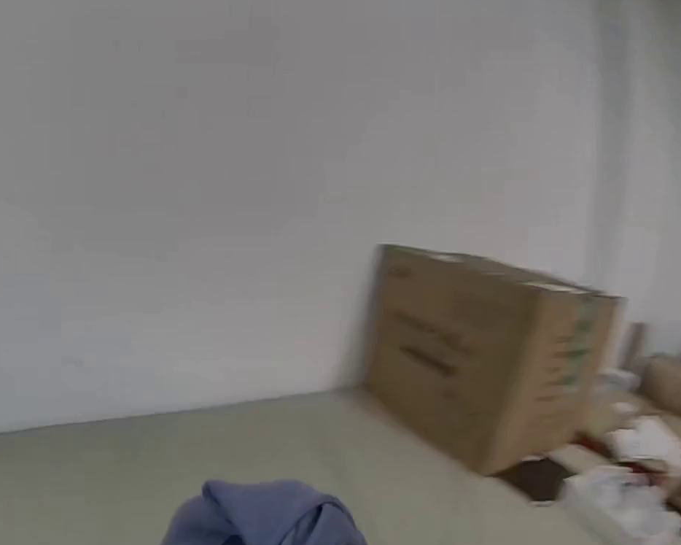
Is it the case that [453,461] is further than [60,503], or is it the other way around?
[453,461]

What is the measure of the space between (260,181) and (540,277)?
0.848 metres

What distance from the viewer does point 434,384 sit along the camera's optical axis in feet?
3.751

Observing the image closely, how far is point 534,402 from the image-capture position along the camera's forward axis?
0.977 m

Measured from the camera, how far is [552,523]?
30.98 inches

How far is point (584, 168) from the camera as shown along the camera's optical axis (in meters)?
2.037

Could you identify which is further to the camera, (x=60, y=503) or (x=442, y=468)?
(x=442, y=468)

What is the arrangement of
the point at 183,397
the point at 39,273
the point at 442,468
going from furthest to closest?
the point at 183,397, the point at 442,468, the point at 39,273

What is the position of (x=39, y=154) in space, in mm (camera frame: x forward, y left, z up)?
(803, 689, 326)

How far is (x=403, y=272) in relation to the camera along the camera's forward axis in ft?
4.257

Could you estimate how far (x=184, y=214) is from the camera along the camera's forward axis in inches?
40.41

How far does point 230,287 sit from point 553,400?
95.2 cm

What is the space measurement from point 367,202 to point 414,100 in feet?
1.334

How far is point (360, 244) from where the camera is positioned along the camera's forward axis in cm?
134.3

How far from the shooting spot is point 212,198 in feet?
3.485

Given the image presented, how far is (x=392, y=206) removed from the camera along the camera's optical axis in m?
1.382

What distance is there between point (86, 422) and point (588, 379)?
4.913 ft

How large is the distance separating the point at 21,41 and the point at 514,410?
1507 mm

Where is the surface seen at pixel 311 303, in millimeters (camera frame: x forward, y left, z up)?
(1281, 88, -96)

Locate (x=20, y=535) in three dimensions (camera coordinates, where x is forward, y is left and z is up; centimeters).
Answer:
(49.9, 59.3, -46.6)

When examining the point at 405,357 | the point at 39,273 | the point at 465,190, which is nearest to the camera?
the point at 39,273

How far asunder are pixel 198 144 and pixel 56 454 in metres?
0.872

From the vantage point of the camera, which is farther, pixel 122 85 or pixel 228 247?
pixel 228 247
